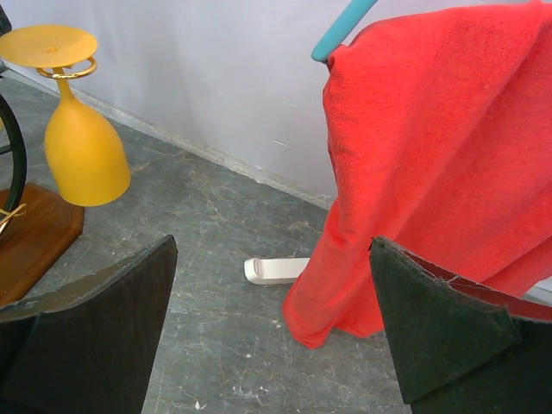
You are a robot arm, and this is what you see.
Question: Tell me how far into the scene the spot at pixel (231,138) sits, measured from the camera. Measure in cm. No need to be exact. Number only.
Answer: 53

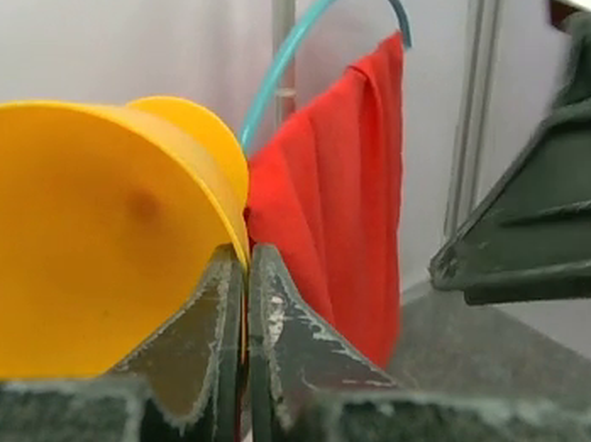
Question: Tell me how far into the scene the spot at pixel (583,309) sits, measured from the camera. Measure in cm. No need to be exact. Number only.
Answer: 89

